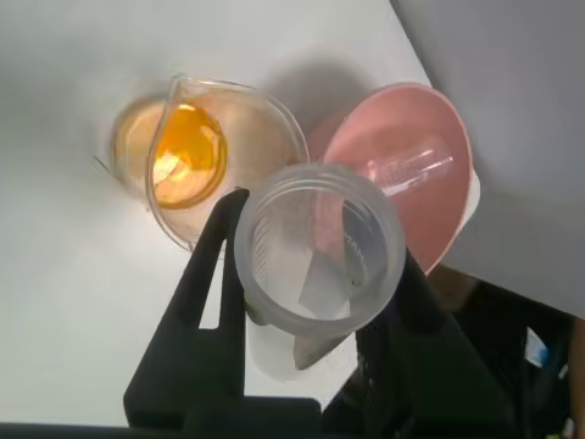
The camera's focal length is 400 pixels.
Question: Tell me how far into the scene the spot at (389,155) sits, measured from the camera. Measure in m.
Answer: 0.335 meters

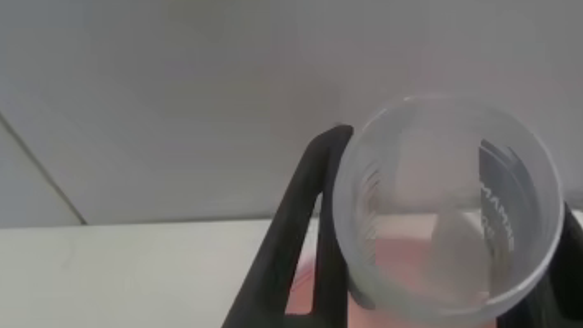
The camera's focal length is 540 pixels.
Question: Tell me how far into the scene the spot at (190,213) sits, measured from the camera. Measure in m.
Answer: 0.399 meters

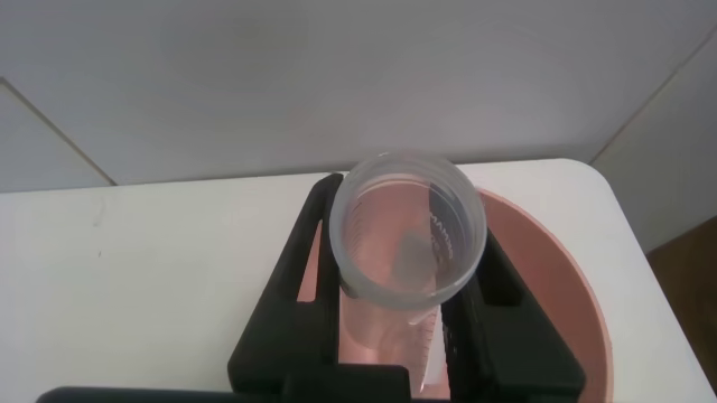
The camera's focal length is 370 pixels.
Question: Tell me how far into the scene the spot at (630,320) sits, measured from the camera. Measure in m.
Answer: 0.230 meters

